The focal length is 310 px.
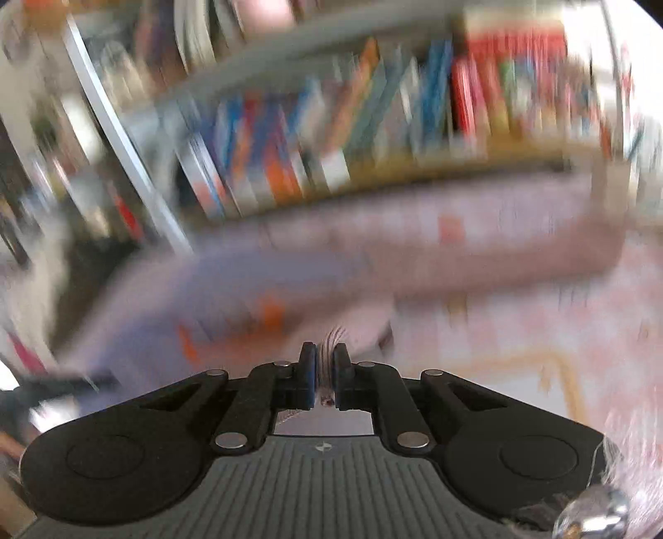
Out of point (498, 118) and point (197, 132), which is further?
point (197, 132)

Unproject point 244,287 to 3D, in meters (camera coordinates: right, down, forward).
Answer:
(-0.104, 0.014, 0.415)

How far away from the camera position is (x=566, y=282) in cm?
23.4

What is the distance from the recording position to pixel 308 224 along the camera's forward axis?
1.653 ft

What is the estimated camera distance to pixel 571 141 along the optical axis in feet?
1.15

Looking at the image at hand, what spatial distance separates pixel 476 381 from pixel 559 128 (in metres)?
0.46

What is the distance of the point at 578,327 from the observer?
7.78 inches

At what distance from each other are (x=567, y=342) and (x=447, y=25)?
56.8 cm

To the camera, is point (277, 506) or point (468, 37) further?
point (468, 37)

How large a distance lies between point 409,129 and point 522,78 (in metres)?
0.22

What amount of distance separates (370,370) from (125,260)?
0.81m

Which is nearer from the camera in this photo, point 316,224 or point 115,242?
point 316,224

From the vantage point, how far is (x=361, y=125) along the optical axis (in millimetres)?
488

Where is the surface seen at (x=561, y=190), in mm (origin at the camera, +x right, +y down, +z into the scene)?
(352, -126, 339)

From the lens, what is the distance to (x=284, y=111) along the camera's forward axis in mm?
497

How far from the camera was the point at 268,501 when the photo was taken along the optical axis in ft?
0.13

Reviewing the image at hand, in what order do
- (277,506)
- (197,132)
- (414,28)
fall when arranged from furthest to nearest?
1. (197,132)
2. (414,28)
3. (277,506)

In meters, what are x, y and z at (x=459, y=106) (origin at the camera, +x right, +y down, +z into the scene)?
(0.228, -0.281, 0.417)

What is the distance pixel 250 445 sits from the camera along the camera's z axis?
0.05 meters

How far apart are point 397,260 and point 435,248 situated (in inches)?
1.89

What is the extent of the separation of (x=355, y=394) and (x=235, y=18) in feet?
1.70

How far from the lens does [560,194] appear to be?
334 millimetres

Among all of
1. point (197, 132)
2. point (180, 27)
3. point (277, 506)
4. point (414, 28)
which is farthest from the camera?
point (197, 132)
